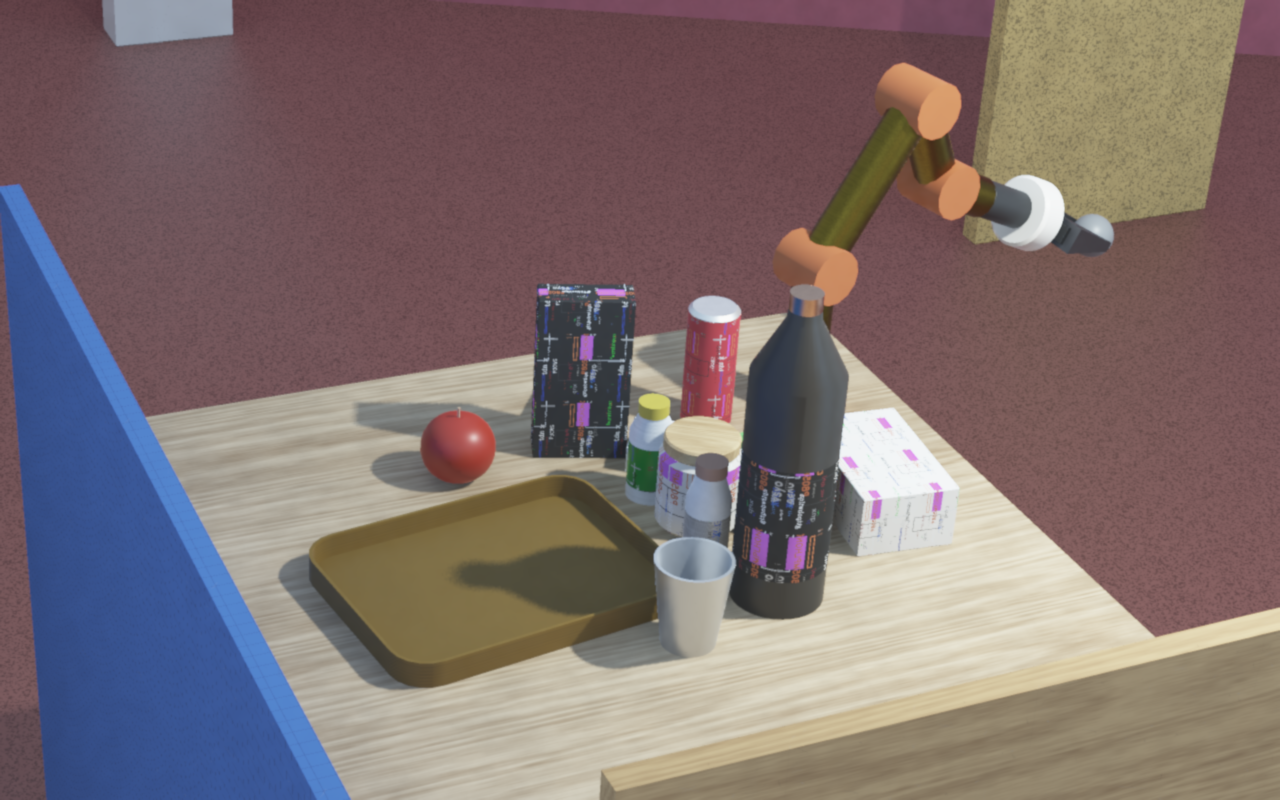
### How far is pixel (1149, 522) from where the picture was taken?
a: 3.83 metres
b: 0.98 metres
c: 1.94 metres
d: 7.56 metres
a

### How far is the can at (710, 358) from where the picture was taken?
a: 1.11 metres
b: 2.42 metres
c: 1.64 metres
b

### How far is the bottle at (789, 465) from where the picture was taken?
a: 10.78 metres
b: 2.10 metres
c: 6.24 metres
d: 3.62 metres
b

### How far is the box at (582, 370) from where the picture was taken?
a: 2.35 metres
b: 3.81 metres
a

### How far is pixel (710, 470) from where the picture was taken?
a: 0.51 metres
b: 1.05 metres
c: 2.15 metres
c

